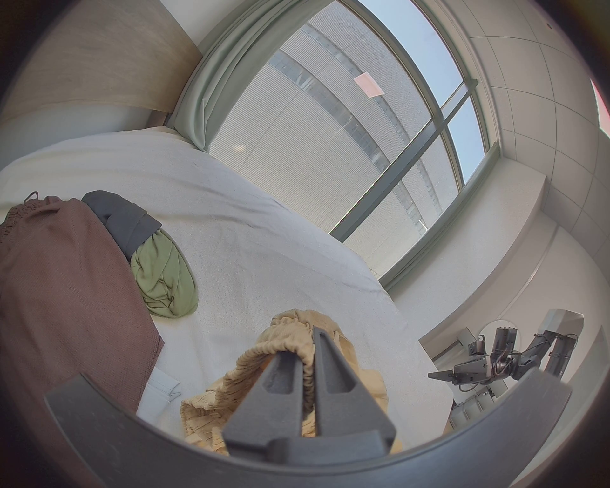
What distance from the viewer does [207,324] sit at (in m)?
0.22

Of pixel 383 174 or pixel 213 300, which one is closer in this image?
pixel 213 300

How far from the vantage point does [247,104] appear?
2.743ft

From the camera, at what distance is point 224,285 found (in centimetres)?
30.1

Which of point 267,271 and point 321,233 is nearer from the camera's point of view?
point 267,271

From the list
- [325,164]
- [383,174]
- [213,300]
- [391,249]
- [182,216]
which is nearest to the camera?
[213,300]

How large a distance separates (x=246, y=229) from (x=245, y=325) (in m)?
0.33

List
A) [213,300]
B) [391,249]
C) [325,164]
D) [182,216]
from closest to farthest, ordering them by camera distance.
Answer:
[213,300] < [182,216] < [325,164] < [391,249]

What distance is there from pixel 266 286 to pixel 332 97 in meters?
1.33

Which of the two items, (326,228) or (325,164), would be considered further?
(326,228)

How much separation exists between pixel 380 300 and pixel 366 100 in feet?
4.91

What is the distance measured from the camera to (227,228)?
44.4 centimetres

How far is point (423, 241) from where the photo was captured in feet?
5.67

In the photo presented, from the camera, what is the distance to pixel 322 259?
812 mm

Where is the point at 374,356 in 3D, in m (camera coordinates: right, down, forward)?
(0.218, 0.353, 0.432)

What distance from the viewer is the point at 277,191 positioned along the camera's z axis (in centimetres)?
125.5

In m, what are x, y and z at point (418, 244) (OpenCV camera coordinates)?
(1.371, -0.005, 1.752)

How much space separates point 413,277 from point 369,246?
77.2cm

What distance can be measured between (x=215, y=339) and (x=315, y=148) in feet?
4.25

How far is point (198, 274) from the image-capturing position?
27.1 centimetres

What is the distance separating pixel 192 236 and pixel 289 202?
3.521ft

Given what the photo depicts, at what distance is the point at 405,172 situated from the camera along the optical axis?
127.4cm

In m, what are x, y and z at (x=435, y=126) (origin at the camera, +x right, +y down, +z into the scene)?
(1.260, -1.133, 1.102)
